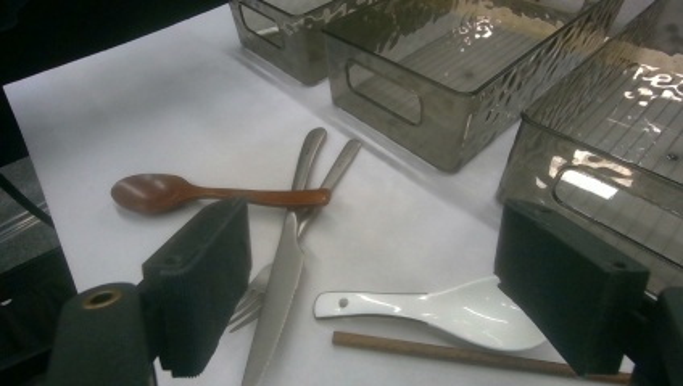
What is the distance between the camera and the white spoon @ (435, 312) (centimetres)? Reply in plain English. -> Looking through the camera, the white spoon @ (435, 312) is about 20.0 centimetres away.
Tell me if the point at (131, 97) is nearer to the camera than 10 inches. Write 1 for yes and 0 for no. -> 0
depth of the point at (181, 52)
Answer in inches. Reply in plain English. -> The camera sees the point at (181, 52) at a depth of 18.0 inches.
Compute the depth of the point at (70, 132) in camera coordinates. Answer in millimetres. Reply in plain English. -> Relative to the camera, the point at (70, 132) sits at a depth of 365 millimetres.
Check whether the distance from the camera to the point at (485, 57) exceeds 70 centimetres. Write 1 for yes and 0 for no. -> 0
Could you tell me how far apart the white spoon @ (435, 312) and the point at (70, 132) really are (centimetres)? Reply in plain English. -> The real-world distance between the white spoon @ (435, 312) and the point at (70, 132) is approximately 39.9 centimetres.
